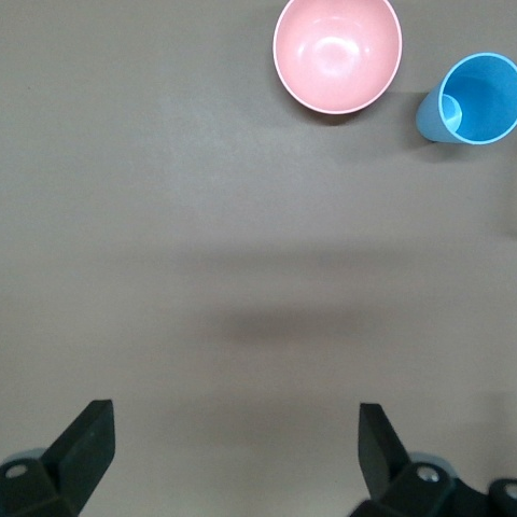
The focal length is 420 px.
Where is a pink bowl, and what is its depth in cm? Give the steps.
Pixel: (335, 47)
Edge pixels: (274, 57), (400, 57)
Size in pixels = 400 − 274 = 126 px
Physical size ≈ 13.3 cm
Depth = focal length × physical size / size in pixels = 420 × 13.3 / 126 = 44.3 cm
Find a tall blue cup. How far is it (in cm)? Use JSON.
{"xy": [474, 108], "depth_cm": 46.6}
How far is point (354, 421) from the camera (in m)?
0.563
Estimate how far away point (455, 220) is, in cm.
51.6
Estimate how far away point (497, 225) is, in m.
0.516
